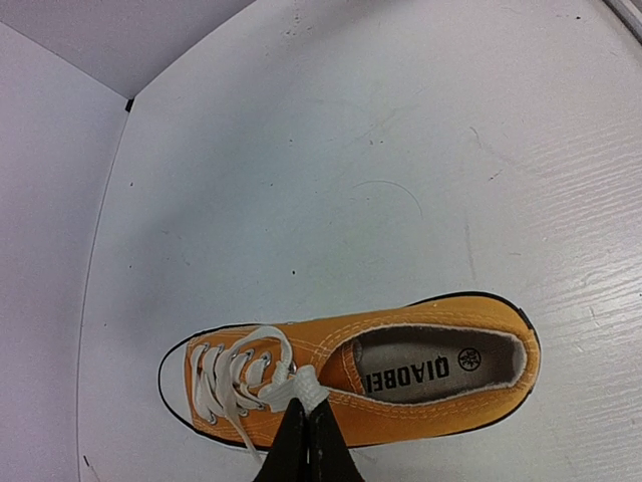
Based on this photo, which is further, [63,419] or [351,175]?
[63,419]

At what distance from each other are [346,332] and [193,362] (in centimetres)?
11.7

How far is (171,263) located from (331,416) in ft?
0.955

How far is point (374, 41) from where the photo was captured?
0.267m

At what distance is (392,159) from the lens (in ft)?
0.725

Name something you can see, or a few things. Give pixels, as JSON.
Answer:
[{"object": "white lace knot", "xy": [296, 384]}, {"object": "orange shoe", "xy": [401, 402]}]

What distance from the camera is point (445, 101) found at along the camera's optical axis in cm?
21.0

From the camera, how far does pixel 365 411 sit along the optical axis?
130 mm

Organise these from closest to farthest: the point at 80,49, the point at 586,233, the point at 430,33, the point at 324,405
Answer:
1. the point at 324,405
2. the point at 586,233
3. the point at 430,33
4. the point at 80,49

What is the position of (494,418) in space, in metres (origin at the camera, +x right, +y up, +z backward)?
(0.072, -0.072, -0.108)

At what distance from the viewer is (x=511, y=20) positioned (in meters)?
0.197

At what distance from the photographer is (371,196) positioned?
0.726 feet

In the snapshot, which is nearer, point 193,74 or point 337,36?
point 337,36

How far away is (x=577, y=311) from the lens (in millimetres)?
132

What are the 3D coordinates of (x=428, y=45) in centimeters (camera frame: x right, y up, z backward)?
(9.3, 15.0, -23.3)

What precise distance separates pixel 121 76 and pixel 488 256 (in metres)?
0.744

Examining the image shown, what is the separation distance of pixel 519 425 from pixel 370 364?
0.283 feet

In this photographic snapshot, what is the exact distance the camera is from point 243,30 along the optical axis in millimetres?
421
